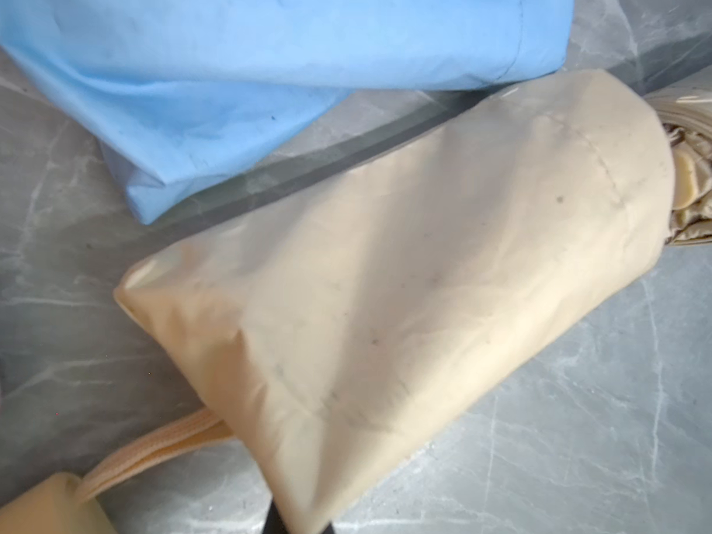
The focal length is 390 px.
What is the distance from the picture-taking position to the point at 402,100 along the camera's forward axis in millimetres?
154

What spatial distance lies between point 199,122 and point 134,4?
0.026 m

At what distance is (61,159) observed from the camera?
104 mm

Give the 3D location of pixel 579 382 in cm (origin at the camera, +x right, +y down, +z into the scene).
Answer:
(9.4, 4.7, 18.4)

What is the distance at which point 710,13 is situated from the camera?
238 millimetres

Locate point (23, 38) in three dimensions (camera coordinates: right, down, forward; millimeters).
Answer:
(-62, -40, 66)

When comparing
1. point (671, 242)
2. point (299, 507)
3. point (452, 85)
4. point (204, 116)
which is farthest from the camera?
point (671, 242)

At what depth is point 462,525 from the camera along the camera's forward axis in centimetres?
15.4

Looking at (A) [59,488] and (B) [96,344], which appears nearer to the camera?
(A) [59,488]

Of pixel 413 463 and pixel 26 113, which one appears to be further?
pixel 413 463

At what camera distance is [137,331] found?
110 millimetres

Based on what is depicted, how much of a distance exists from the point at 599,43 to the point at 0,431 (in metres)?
0.271

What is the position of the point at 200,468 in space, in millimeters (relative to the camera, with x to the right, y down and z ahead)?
(-49, 58, 115)

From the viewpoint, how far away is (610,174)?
121 mm

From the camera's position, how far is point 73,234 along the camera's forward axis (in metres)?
0.104

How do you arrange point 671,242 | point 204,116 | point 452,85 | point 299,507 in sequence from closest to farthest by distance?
point 299,507, point 204,116, point 452,85, point 671,242

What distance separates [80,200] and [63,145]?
0.62 inches

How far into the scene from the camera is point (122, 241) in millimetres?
109

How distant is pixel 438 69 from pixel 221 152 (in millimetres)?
71

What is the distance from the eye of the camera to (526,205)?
114 mm

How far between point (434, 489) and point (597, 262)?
9.3 cm

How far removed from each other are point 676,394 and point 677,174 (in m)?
0.102
